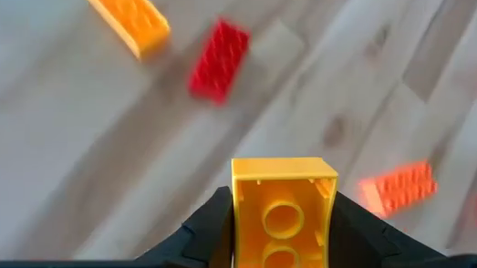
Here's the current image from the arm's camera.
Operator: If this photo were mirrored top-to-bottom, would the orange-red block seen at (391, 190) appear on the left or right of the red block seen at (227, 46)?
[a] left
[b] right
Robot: b
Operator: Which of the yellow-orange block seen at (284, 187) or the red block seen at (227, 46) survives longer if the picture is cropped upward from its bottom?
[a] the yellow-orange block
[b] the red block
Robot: b
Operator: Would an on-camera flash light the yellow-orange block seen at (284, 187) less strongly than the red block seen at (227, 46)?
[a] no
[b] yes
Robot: a
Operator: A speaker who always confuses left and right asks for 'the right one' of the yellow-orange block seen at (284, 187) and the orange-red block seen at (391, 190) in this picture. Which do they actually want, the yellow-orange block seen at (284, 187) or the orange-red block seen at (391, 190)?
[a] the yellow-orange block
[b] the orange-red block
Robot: a
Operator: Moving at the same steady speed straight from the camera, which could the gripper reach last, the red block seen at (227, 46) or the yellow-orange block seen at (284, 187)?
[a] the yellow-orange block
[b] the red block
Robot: b
